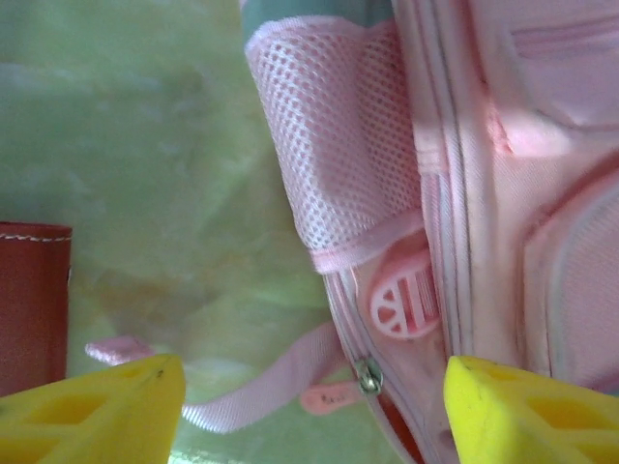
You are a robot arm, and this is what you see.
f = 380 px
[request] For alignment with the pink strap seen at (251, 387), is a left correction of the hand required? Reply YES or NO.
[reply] YES
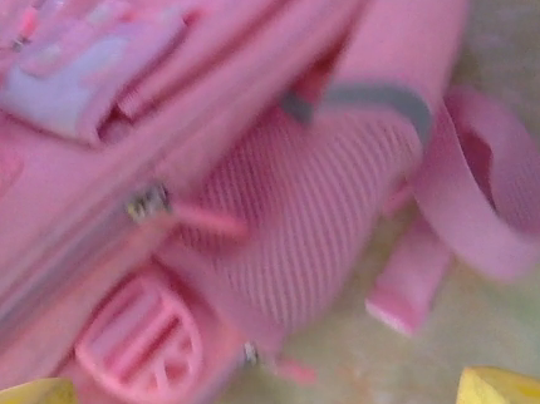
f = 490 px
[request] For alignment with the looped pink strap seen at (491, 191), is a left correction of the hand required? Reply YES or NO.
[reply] NO
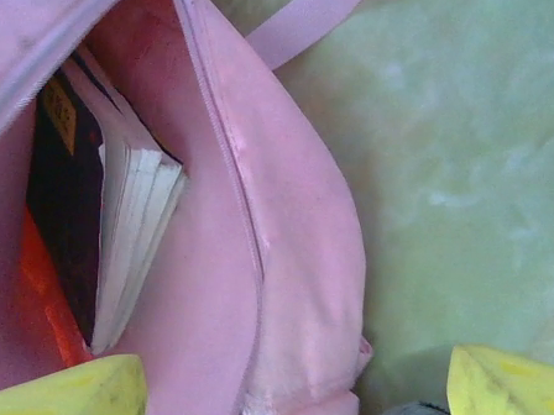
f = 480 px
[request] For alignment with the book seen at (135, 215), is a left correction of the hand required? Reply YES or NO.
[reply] YES
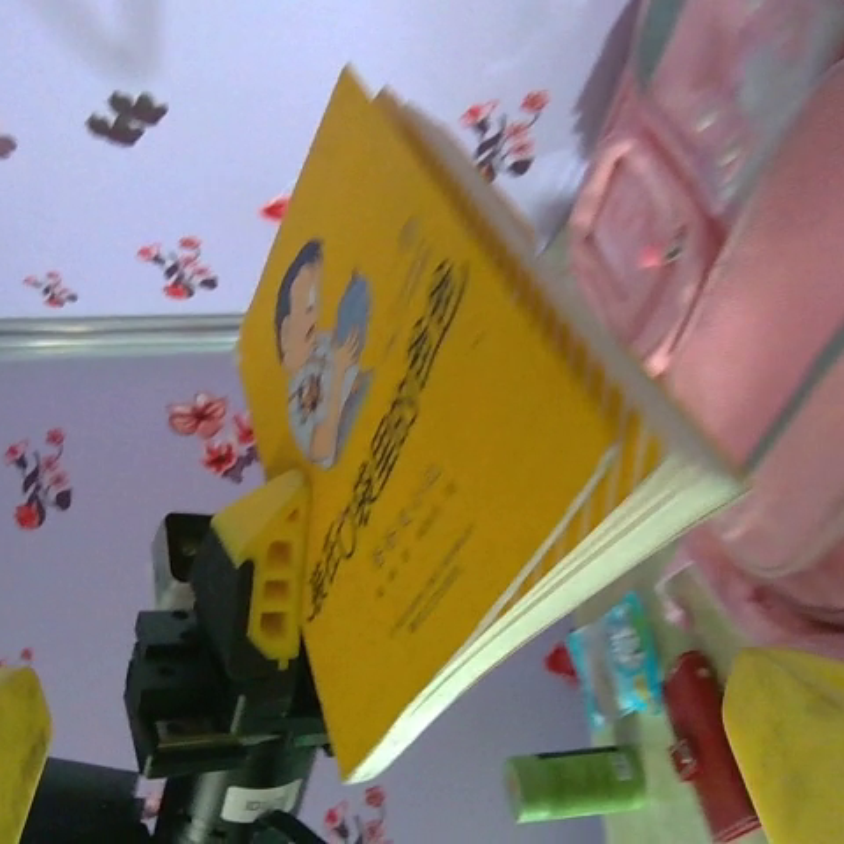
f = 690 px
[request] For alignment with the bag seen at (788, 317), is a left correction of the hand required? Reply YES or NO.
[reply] NO
